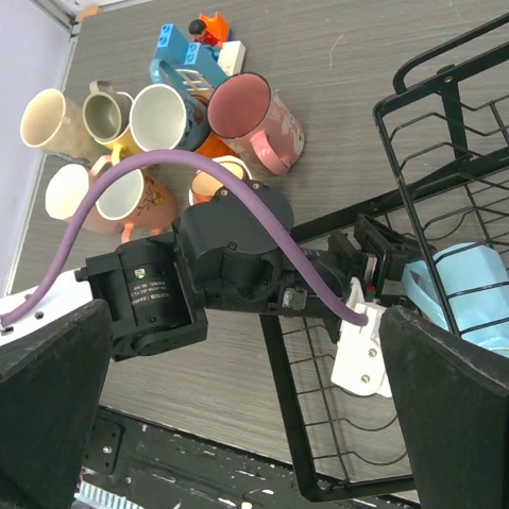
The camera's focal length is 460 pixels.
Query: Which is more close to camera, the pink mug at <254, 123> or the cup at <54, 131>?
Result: The pink mug is closest.
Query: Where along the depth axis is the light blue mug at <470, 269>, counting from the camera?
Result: 40.9 cm.
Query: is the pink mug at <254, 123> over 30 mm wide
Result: Yes.
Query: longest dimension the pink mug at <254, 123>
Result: 13.1 cm.
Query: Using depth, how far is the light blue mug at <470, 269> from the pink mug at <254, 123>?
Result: I get 27.7 cm.
